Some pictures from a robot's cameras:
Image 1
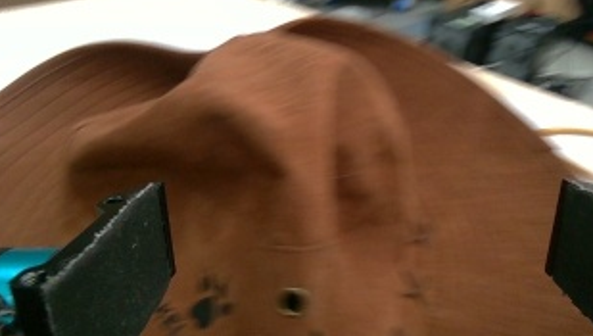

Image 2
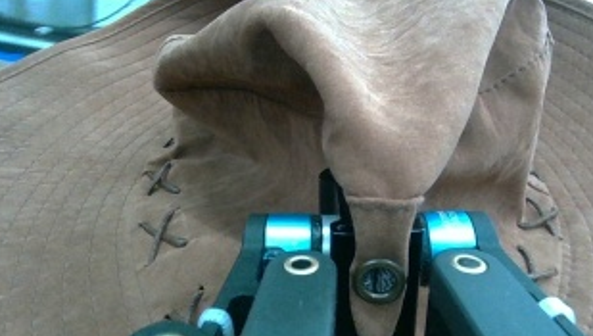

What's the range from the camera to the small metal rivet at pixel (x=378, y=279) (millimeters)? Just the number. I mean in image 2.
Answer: 83
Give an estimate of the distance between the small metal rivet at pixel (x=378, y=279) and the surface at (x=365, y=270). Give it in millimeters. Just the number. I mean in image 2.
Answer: 4
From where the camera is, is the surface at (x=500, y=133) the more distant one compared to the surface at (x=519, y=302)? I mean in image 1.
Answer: Yes.
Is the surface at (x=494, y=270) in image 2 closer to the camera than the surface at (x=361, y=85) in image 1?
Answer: Yes.
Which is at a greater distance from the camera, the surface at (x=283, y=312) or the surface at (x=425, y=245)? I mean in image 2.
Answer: surface at (x=425, y=245)
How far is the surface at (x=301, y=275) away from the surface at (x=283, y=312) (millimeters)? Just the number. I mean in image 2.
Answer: 10
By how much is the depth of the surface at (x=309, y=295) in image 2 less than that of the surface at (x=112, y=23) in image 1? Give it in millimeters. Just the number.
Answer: 438
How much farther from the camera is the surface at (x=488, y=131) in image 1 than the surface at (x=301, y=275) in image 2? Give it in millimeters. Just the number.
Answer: 190
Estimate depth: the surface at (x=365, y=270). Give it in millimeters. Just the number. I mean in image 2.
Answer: 82
